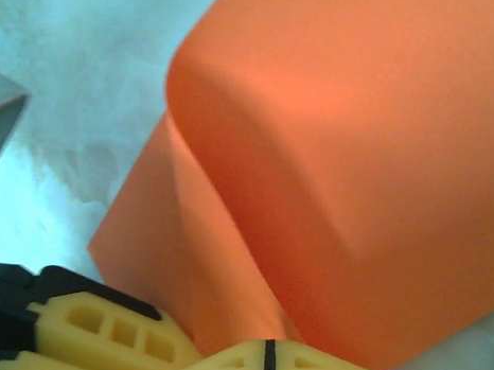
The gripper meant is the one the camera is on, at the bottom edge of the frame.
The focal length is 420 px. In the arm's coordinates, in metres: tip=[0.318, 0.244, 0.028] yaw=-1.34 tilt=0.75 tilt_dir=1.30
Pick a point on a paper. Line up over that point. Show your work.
Paper: at (397, 146)
Spot straight below the gripper: (313, 336)
Error right in the image ≈ 0.019 m
Error up in the image ≈ 0.048 m
Image right, in the arm's axes = (cos(yaw), sin(yaw)) = (cos(-1.34), sin(-1.34)) = (0.229, -0.973)
Image up, in the arm's axes = (-sin(yaw), cos(yaw)) = (0.973, 0.229)
Move = error right × image right + error up × image up = 0.019 × (0.229, -0.973) + 0.048 × (0.973, 0.229) = (0.051, -0.007) m
Target = tip + move = (0.318, 0.244) + (0.051, -0.007) = (0.369, 0.237) m
Distance to move = √(0.051² + (-0.007)²) = 0.051 m
Lined up already (within 0.02 m)? 0.051 ≥ 0.02, so no
